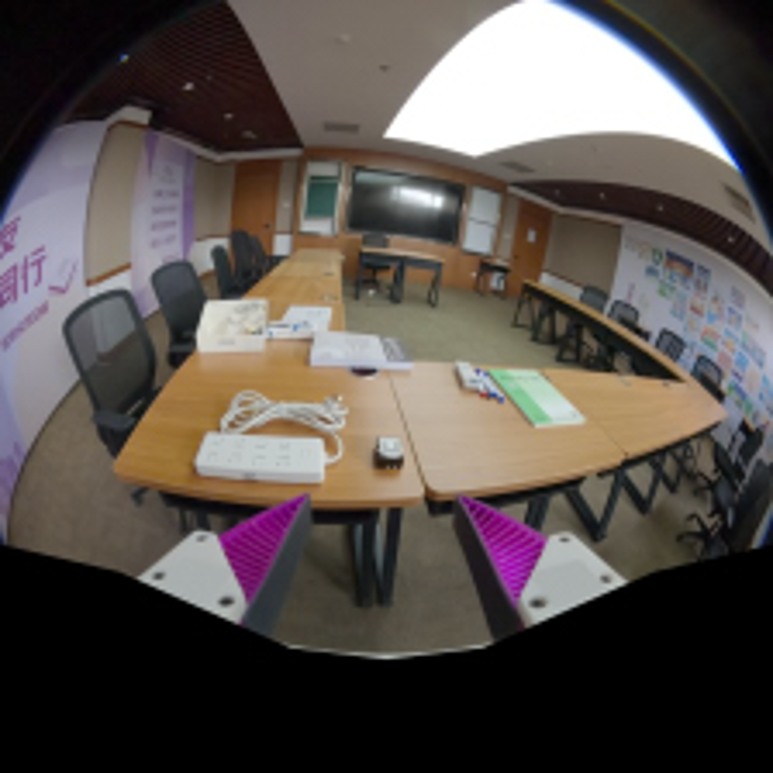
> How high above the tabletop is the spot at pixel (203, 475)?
It's 0.0cm up.
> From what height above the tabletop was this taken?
The camera is at 37.7cm.
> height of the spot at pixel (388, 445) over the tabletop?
Its height is 2.7cm.
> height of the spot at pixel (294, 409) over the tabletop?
It's 3.8cm up.
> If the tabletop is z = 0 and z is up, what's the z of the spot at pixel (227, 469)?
It's 2.3cm up.
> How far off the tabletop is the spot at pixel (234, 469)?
Its height is 2.3cm.
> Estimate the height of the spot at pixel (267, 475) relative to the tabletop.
Its height is 1.6cm.
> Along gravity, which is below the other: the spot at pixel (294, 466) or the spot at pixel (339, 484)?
It's the spot at pixel (339, 484).
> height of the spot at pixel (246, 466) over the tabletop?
Its height is 2.6cm.
